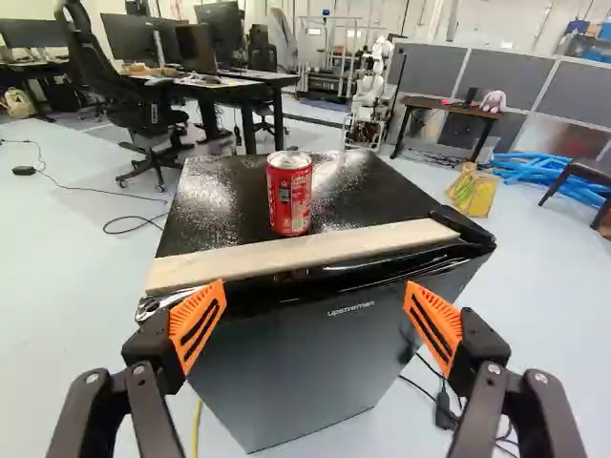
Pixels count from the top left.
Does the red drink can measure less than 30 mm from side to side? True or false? false
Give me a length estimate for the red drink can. 116 mm
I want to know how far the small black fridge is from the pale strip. 232 mm
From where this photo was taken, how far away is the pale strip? 301 mm
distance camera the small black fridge 406 mm
